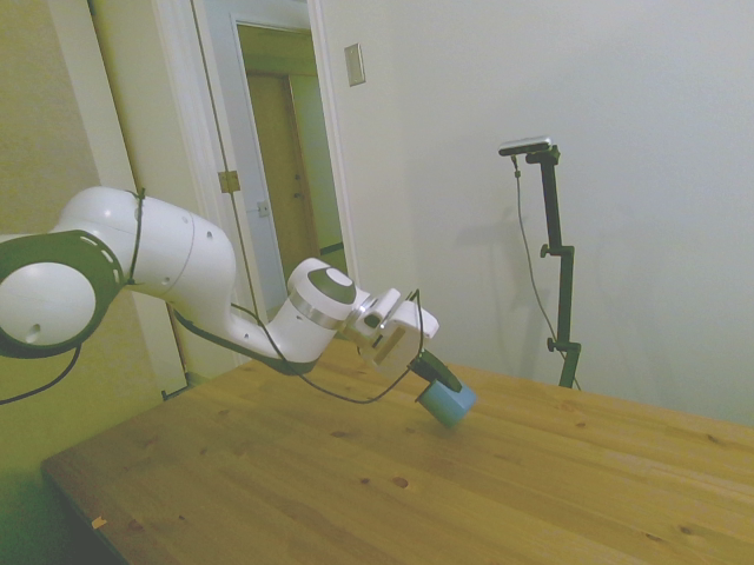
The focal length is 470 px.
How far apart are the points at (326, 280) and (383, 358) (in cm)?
21.2
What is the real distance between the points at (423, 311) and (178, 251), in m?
0.381
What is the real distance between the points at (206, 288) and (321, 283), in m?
0.183
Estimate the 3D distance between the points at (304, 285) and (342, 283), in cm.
5.9
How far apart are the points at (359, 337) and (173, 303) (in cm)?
31.9
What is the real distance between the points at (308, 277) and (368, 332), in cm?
14.4
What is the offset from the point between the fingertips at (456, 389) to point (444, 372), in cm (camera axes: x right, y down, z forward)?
-2.2, -3.0, -0.8
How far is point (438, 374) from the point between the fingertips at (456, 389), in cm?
4.6
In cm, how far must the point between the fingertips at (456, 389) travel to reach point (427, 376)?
5.5
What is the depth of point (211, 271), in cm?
55.3
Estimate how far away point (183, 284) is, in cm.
53.8
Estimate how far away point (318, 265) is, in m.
0.792
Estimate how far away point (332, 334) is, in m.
0.731
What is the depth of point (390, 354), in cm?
81.9
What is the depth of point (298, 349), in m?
0.712
